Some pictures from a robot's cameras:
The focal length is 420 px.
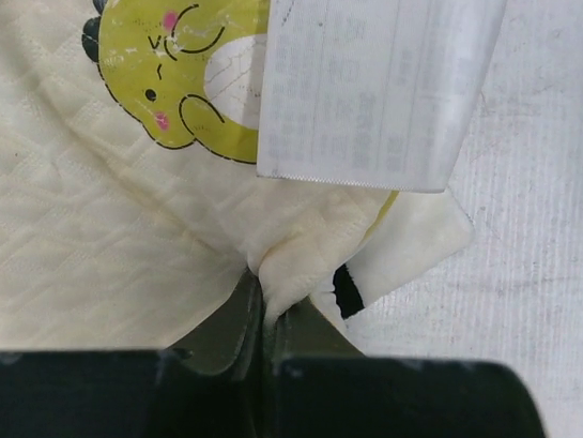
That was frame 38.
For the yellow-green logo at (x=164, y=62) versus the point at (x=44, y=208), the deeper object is the point at (x=44, y=208).
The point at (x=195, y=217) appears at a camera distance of 0.150 metres.
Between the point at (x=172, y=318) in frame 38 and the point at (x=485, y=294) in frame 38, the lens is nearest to the point at (x=172, y=318) in frame 38.
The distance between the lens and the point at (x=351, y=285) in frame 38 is 0.205 metres.
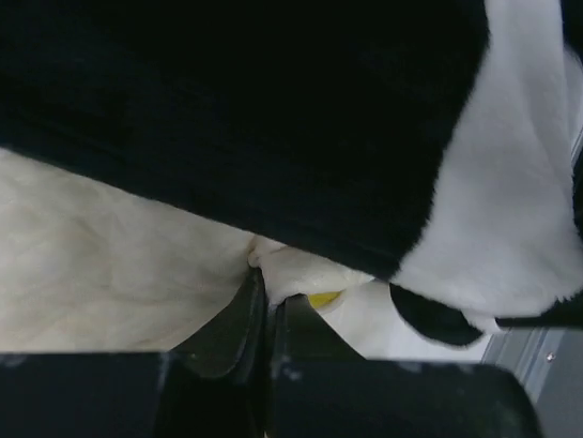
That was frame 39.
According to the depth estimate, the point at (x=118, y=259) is 0.144 metres from the camera.
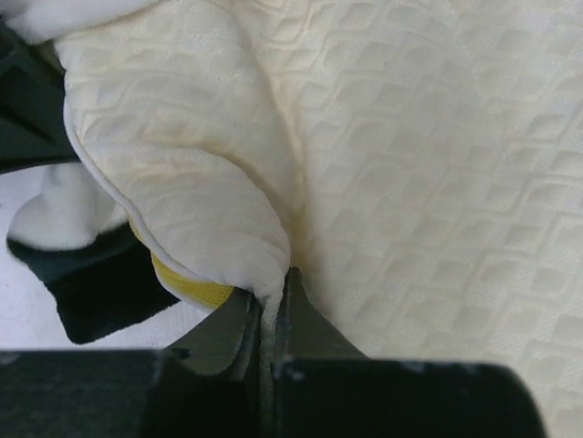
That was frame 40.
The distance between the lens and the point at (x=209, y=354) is 0.075 metres.
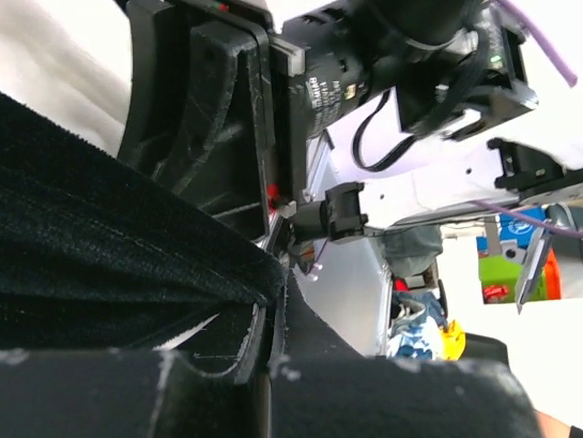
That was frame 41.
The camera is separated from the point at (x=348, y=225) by 0.613 metres.
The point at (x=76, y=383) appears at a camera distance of 0.032 metres.
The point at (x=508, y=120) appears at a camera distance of 0.258 metres.
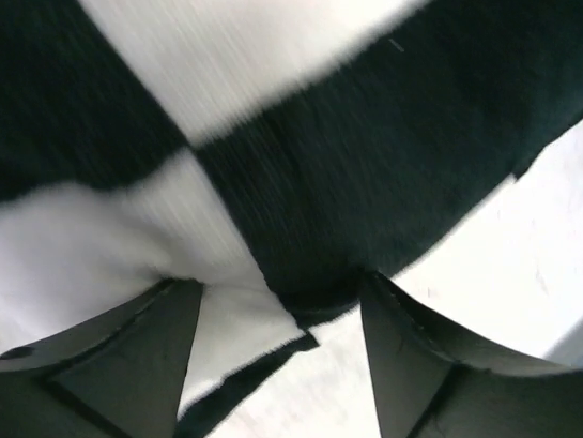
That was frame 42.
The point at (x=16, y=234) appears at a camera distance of 0.137 metres.
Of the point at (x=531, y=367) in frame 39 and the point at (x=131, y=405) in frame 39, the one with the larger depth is the point at (x=531, y=367) in frame 39.
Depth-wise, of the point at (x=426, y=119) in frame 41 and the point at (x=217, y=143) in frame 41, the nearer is the point at (x=217, y=143) in frame 41.
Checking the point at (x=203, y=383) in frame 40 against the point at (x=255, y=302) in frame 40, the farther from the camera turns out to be the point at (x=255, y=302) in frame 40.
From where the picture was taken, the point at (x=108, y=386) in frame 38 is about 0.032 metres away.
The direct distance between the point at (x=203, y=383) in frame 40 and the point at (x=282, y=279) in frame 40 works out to 0.085 metres.
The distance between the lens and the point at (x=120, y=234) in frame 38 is 0.155 metres.
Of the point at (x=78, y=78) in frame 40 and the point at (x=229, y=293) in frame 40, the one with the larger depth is the point at (x=78, y=78) in frame 40.
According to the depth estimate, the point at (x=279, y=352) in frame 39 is 0.078 metres from the camera.
